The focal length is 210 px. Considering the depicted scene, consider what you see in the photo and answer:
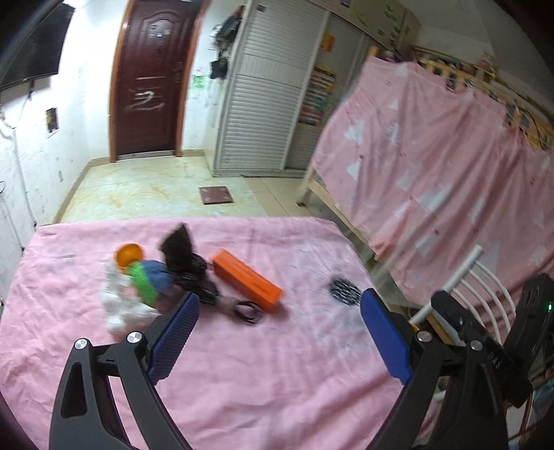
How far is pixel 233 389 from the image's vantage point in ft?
0.505

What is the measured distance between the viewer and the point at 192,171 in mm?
1983

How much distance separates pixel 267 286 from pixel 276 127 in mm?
2004

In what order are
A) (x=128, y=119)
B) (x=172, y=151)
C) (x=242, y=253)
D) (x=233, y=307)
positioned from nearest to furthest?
1. (x=233, y=307)
2. (x=242, y=253)
3. (x=128, y=119)
4. (x=172, y=151)

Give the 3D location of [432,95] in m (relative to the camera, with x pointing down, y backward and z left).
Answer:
(-0.878, -0.839, -0.966)

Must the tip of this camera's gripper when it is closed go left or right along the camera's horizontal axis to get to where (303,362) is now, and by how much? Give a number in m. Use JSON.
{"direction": "right", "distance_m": 0.027}

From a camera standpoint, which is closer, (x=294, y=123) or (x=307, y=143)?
(x=294, y=123)

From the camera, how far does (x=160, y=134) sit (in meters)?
1.964

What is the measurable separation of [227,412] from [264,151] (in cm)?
215.1

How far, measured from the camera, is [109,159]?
174.0 centimetres

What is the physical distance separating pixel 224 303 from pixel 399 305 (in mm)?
1425

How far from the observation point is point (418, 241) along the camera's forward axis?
1023 mm

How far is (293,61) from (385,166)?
4.221ft

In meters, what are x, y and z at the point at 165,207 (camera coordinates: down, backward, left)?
(-0.220, -1.466, 0.870)

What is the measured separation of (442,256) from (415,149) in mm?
664

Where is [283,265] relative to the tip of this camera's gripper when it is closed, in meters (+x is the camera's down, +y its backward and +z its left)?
(0.006, -0.161, -0.007)

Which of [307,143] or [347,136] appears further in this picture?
[307,143]

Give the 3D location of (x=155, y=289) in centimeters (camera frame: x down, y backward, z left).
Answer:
(5.1, -17.6, 11.8)

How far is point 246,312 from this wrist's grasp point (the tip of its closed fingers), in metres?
0.112

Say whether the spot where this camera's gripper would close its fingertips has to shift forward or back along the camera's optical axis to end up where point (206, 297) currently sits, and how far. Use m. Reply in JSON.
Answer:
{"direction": "forward", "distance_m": 0.077}

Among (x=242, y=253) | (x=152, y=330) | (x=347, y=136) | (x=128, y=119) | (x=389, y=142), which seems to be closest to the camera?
(x=152, y=330)

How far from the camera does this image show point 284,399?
0.514 feet

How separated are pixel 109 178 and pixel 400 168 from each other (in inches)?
97.39

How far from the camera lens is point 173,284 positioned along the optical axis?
187mm

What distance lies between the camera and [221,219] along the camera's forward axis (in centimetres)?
31.6

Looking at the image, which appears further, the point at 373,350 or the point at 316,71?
the point at 316,71

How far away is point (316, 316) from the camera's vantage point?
24.1 cm
